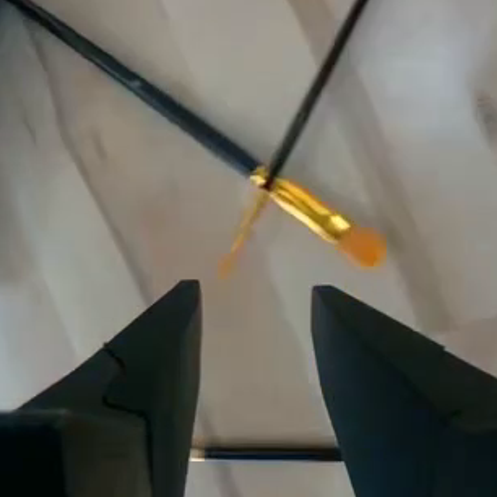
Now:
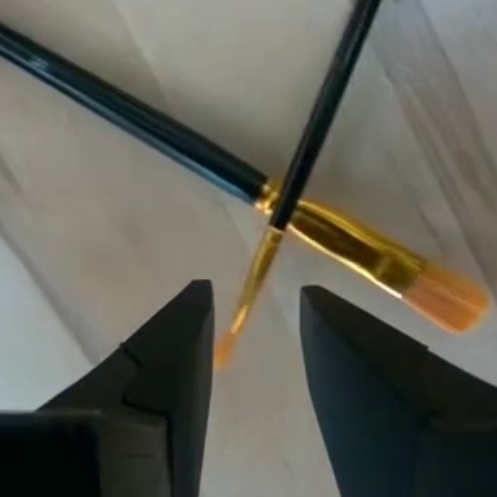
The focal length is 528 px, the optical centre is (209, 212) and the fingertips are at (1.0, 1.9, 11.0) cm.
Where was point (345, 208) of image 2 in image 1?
[305, 187]
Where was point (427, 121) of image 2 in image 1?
[359, 143]
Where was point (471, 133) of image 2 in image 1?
[383, 152]
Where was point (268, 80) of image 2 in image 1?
[267, 106]
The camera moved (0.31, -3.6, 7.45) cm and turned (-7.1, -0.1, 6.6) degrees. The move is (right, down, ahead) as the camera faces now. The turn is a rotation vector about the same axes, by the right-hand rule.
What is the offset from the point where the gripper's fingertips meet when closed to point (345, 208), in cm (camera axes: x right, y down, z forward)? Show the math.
In image 1: (305, 187)
Lens distortion: small
Without the rotation = (305, 187) rotated by (7.1, 0.1, -6.6) degrees = (300, 110)
Disparity in y = 110 − 208 = -98 px
Pixels from centre = 110 − 212 = -102 px
Depth = (focal length × move down − pixels from centre × move ahead) / disparity = (528 × (-3.6) − (-102) × 7.45) / (-98) = (-1900.8 − (-759.9)) / (-98) = -1140.9 / (-98) = 11.6 cm
Right of the camera = (x − centre x) × depth / focal length = (345 − 209) × 11.6 / 528 = 3.0 cm
Down from the camera = (y − centre y) × depth / focal length = (208 − 212) × 11.6 / 528 = -0.1 cm
Offset = (right, down, depth) − fingertips = (3.0, -0.1, 11.6) − (1.0, 1.9, 11.0) = (2.0, -2.0, 0.6) cm
Would the fingertips close on that exact spot? maybe
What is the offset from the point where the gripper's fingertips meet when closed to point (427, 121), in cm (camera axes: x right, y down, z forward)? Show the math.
In image 1: (359, 143)
Lens distortion: small
Without the rotation = (359, 143) rotated by (7.1, 0.1, -6.6) degrees = (351, 58)
Disparity in x = 351 − 427 = -76 px
Pixels from centre = 351 − 209 = 142 px
Depth = (focal length × move right − pixels from centre × move ahead) / disparity = (528 × 0.31 − 142 × 7.45) / (-76) = (163.68 − 1057.9) / (-76) = -894.22 / (-76) = 11.8 cm
Right of the camera = (x − centre x) × depth / focal length = (427 − 209) × 11.8 / 528 = 4.9 cm
Down from the camera = (y − centre y) × depth / focal length = (121 − 212) × 11.8 / 528 = -2.0 cm
Offset = (right, down, depth) − fingertips = (4.9, -2.0, 11.8) − (1.0, 1.9, 11.0) = (3.9, -3.9, 0.8) cm
Would the fingertips close on that exact spot? no
